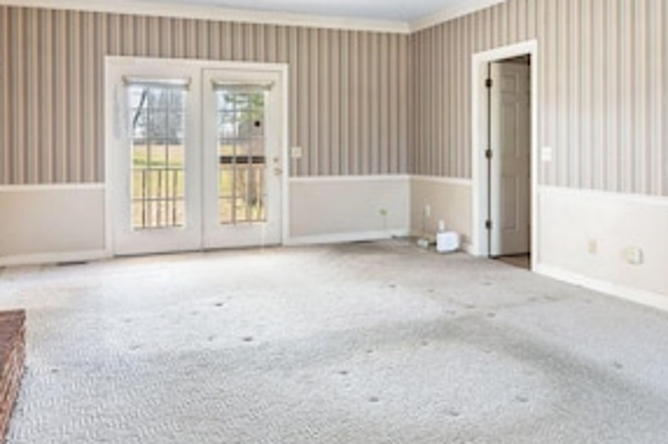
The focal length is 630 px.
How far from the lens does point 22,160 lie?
5828 mm

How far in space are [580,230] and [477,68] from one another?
200 centimetres

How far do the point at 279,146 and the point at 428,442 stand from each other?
186 inches

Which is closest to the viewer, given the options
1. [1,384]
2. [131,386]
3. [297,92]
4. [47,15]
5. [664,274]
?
[1,384]

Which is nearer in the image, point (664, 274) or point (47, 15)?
point (664, 274)

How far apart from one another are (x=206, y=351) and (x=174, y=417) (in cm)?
83

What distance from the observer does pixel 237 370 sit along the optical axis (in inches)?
130

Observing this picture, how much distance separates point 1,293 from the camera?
190 inches

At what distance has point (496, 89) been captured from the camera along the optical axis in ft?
20.3

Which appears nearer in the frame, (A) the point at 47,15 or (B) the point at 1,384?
(B) the point at 1,384

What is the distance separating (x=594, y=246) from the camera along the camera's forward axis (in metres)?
4.97

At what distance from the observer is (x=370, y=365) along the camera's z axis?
3.36 metres

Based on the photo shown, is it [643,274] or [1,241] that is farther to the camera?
[1,241]

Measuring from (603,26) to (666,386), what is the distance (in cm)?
284

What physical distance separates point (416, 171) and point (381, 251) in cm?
128

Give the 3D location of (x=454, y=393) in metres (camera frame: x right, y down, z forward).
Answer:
(0.55, 0.76, 3.00)

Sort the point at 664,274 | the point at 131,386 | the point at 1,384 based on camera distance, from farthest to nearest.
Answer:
the point at 664,274
the point at 131,386
the point at 1,384

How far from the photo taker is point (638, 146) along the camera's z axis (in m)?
4.55

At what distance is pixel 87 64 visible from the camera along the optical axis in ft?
19.6

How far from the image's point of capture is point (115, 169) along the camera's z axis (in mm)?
6173

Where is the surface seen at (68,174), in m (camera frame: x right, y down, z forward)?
(-2.55, -0.49, 6.01)

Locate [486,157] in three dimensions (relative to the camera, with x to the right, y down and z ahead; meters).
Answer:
(1.54, -0.68, 6.33)

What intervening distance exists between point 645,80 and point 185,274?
395 centimetres
